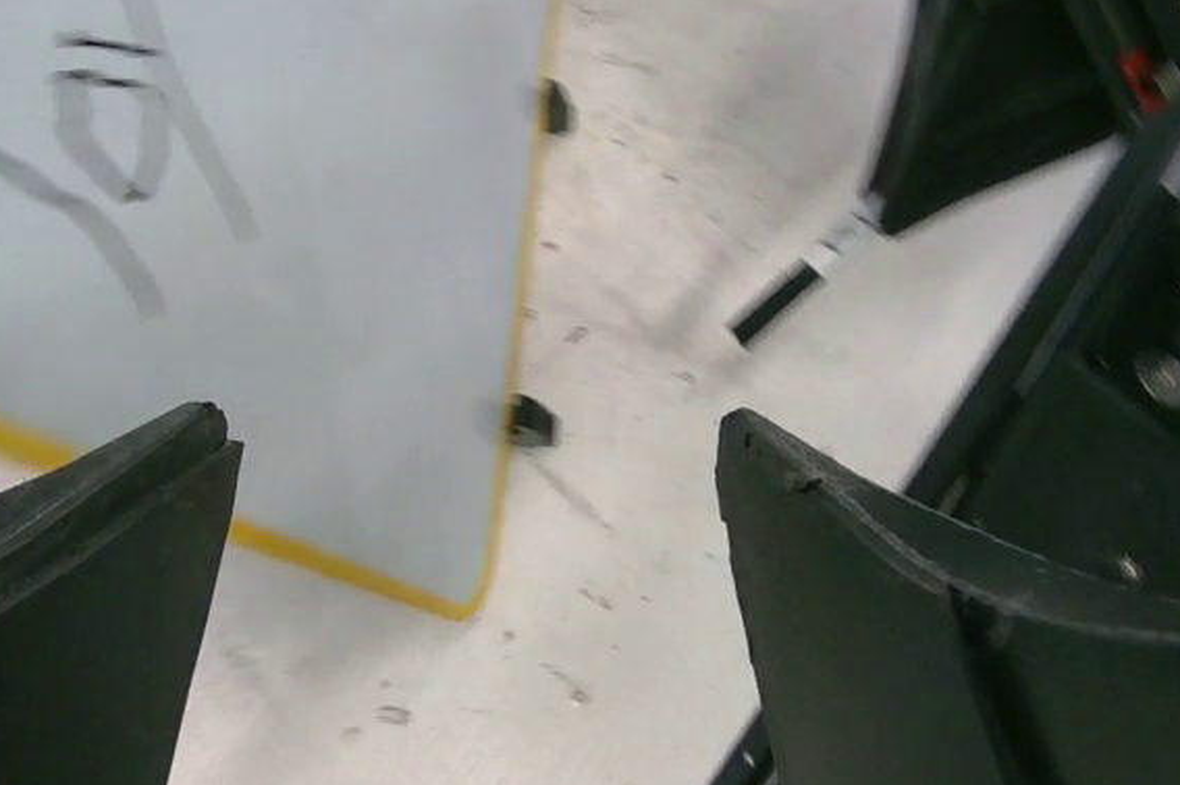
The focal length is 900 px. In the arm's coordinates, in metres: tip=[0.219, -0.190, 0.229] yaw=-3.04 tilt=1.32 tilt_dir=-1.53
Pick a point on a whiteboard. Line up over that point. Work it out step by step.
Whiteboard: pixel (86, 144)
Spot straight below the gripper: (388, 556)
Gap right in the picture ~ -0.073 m
Gap up in the picture ~ 0.056 m
Picture right, in the arm's axes = (cos(yaw), sin(yaw)) = (cos(-3.04), sin(-3.04)) = (-0.995, -0.101)
Picture up, in the arm's axes = (-sin(yaw), cos(yaw)) = (0.101, -0.995)
Move = gap right * picture right + gap up * picture up = -0.073 * (-0.995, -0.101) + 0.056 * (0.101, -0.995) = (0.078, -0.048) m
New position = tip + move = (0.219, -0.190) + (0.078, -0.048) = (0.297, -0.238) m
Distance to move = sqrt(0.078**2 + (-0.048)**2) = 0.092 m
Lined up before moving (within 0.02 m)? 0.092 >= 0.02, so no
